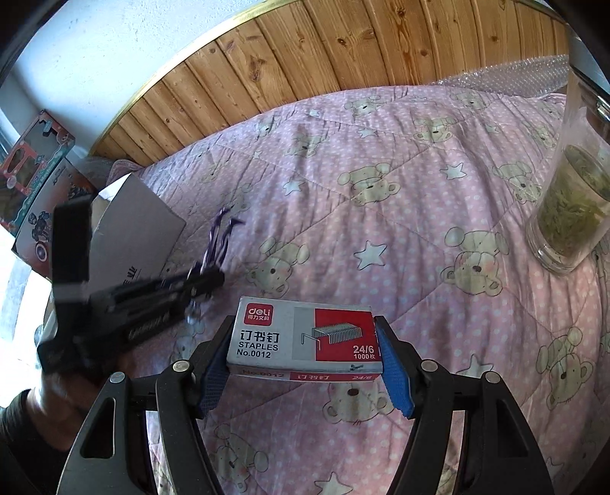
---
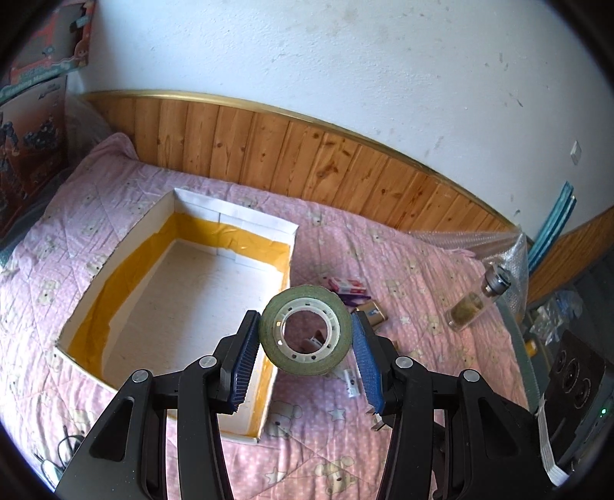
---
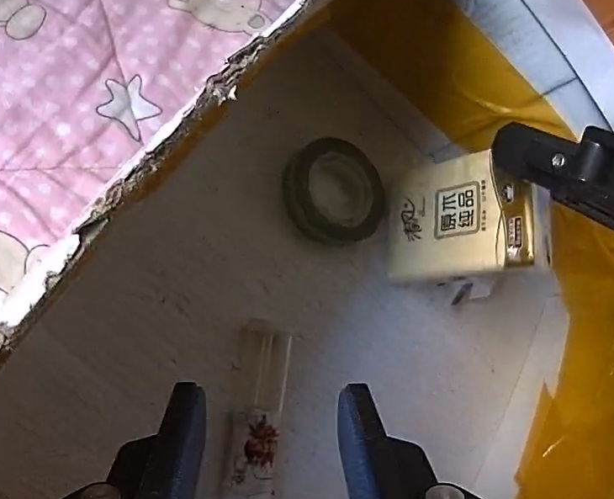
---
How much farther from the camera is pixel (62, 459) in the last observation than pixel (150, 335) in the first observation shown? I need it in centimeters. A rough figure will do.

3 cm

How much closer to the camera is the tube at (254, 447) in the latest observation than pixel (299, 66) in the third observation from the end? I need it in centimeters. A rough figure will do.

14 cm

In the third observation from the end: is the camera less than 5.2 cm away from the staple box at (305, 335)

no

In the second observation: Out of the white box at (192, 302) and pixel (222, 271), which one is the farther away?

pixel (222, 271)

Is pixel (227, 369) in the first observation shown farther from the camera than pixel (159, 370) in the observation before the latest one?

no

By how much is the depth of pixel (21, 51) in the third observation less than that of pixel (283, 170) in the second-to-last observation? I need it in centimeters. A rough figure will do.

43 cm

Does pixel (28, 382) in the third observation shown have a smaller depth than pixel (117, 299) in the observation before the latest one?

yes

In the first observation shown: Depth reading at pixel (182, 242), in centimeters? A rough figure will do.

~30 cm

